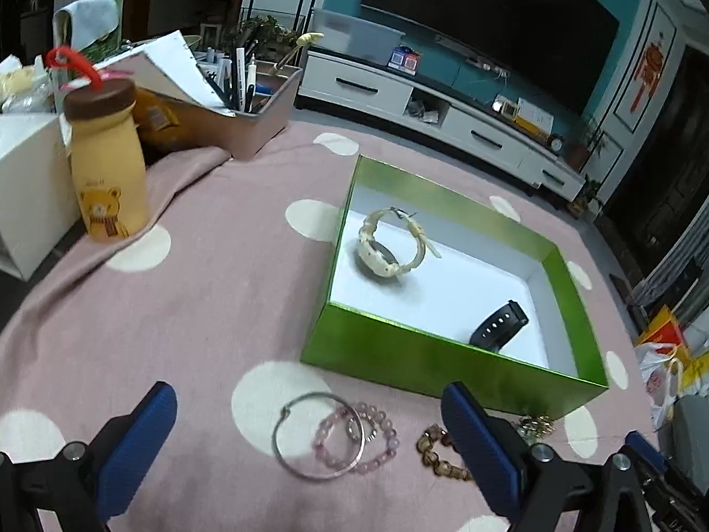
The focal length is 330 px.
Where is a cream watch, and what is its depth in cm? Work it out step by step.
Pixel: (376, 257)
Opposite edges: (358, 257), (422, 227)
Span in pixels = sqrt((422 - 358)^2 + (257 - 227)^2) = 71 px
Real span: about 6.4 cm
Depth = focal length * real span / span in pixels = 330 * 6.4 / 71 = 29.7 cm
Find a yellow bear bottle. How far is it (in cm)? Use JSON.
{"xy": [108, 168], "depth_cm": 21.3}
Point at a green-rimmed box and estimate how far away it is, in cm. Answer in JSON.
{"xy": [403, 331], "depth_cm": 18.3}
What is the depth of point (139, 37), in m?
1.690
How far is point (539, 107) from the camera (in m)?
1.545
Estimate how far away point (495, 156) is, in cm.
166.2
